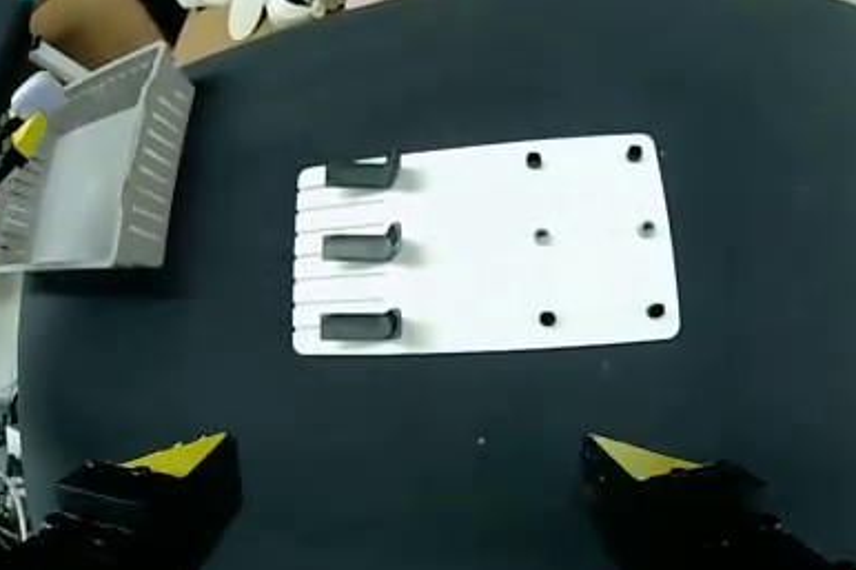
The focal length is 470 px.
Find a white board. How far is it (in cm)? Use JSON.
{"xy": [579, 249], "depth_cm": 32.7}
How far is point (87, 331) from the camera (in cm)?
46.0
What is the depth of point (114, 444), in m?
0.42
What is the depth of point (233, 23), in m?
0.80
